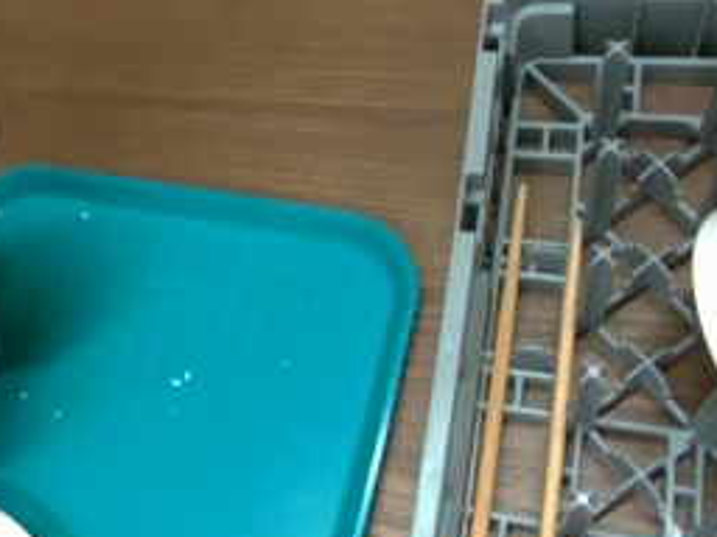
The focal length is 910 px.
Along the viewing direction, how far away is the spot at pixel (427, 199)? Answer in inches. ~21.0 inches
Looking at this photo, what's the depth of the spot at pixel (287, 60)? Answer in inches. ~23.2 inches
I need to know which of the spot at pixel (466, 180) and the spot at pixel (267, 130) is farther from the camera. the spot at pixel (267, 130)
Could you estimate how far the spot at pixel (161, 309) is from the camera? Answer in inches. ~20.7 inches
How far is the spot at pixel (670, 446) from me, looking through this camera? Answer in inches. ~17.6 inches
